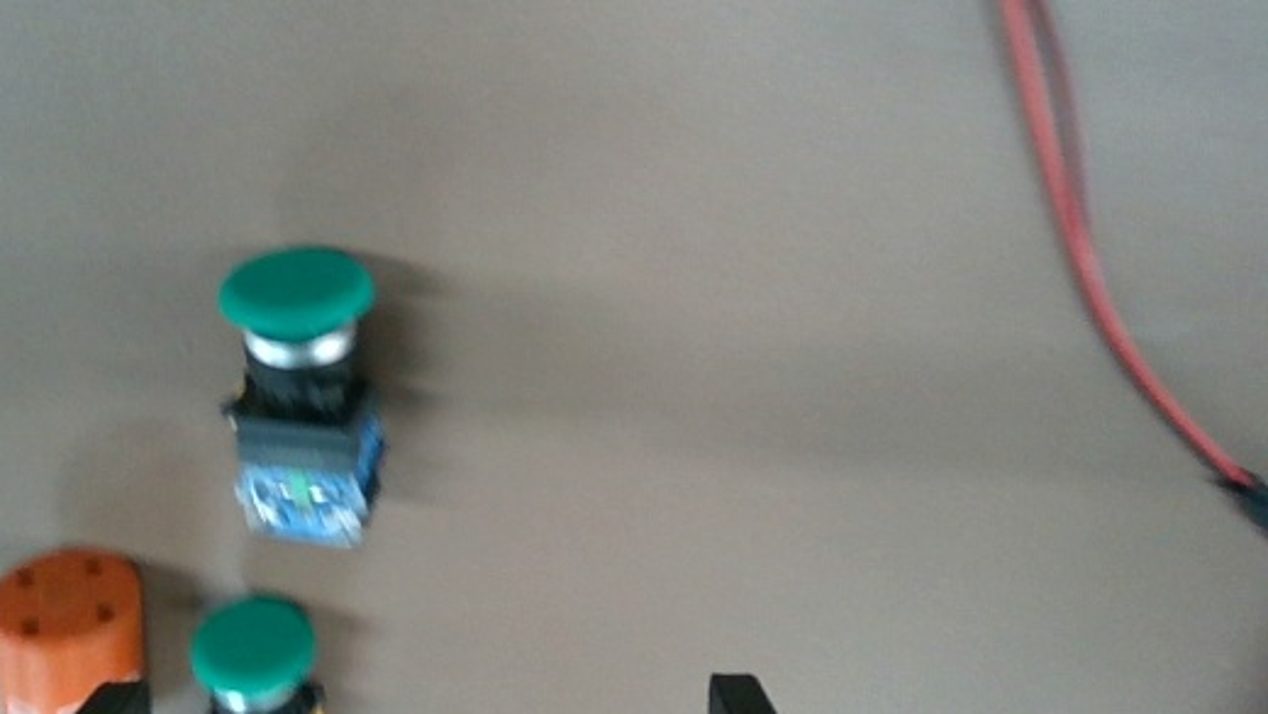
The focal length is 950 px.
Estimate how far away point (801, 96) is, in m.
0.223
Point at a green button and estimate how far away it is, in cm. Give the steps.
Position in the image: (288, 296)
Edges: (220, 296), (374, 296)
Span in pixels = 374 - 220 = 154 px
Real span ~ 3.9 cm
Distance from the camera = focal length * real span / span in pixels = 950 * 3.9 / 154 = 24.1 cm
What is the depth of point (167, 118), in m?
0.245
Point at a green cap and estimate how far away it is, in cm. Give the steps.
Position in the image: (252, 649)
Edges: (193, 646), (315, 646)
Span in pixels = 315 - 193 = 122 px
Real span ~ 3.8 cm
Distance from the camera = focal length * real span / span in pixels = 950 * 3.8 / 122 = 29.6 cm
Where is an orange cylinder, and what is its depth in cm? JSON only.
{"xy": [62, 612], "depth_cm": 29.3}
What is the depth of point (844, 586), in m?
0.286
